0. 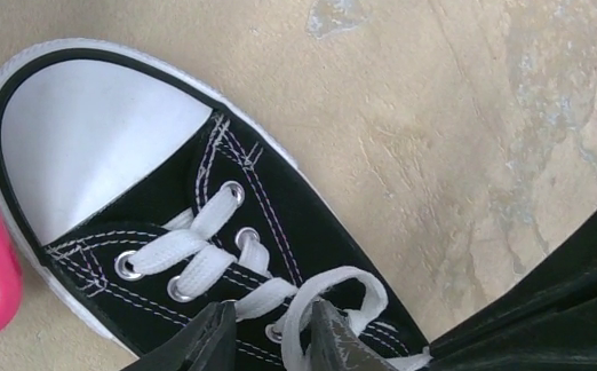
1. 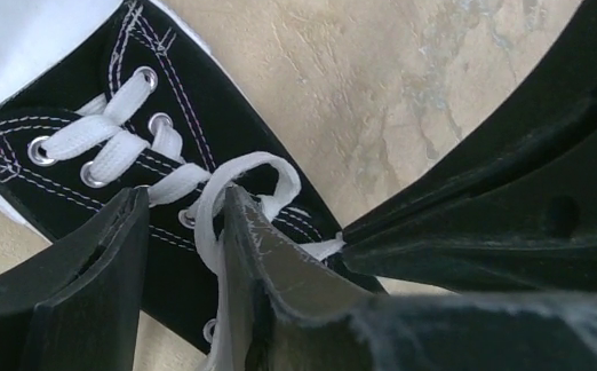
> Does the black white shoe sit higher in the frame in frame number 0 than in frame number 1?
no
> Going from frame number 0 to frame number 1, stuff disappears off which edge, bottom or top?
top
